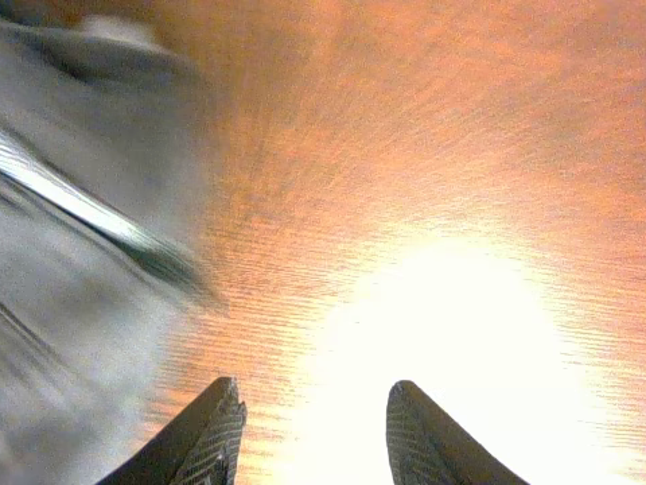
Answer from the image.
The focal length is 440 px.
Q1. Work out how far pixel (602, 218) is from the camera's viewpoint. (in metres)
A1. About 0.17m

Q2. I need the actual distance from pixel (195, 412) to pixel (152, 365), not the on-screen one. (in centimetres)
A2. About 11cm

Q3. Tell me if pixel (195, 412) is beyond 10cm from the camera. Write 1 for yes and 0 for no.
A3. 0

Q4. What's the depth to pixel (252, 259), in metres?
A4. About 0.16m

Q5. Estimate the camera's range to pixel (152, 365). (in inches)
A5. About 7in

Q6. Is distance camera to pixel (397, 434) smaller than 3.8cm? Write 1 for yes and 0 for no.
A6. 0

